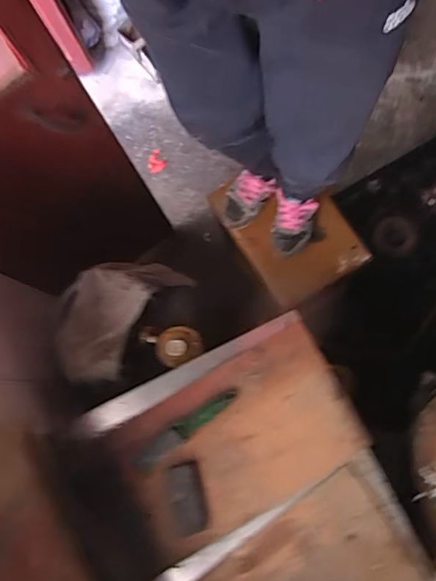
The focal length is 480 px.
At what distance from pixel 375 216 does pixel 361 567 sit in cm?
104.6

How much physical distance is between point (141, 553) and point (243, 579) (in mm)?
178

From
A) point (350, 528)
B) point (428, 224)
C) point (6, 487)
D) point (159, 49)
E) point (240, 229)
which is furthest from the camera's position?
point (428, 224)

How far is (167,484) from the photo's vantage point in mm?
831

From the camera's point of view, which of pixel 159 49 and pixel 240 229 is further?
pixel 240 229

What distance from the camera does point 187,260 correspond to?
162.6 centimetres

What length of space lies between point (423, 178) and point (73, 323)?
3.832 ft

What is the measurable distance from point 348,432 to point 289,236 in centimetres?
45.9

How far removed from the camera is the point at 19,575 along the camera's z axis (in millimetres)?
664

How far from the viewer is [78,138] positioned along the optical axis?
42.01 inches

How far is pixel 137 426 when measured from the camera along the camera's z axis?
2.854ft

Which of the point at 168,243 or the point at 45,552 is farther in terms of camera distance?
the point at 168,243

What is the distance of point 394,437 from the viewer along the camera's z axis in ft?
4.266

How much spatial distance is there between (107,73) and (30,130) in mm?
886

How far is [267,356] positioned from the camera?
872mm

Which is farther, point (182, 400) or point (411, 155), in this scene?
point (411, 155)

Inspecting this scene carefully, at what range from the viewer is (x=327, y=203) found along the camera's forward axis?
1.142 metres

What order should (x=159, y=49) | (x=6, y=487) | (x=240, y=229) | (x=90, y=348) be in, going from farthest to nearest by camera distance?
(x=240, y=229), (x=90, y=348), (x=6, y=487), (x=159, y=49)

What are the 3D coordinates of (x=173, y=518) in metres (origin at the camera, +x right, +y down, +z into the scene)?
(-0.066, 0.375, 0.823)

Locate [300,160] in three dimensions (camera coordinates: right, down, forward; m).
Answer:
(0.125, -0.191, 0.693)

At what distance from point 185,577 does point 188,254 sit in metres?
1.003

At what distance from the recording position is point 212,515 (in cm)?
83.5

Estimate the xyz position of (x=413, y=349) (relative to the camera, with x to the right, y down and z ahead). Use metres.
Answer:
(0.605, 0.180, 1.409)
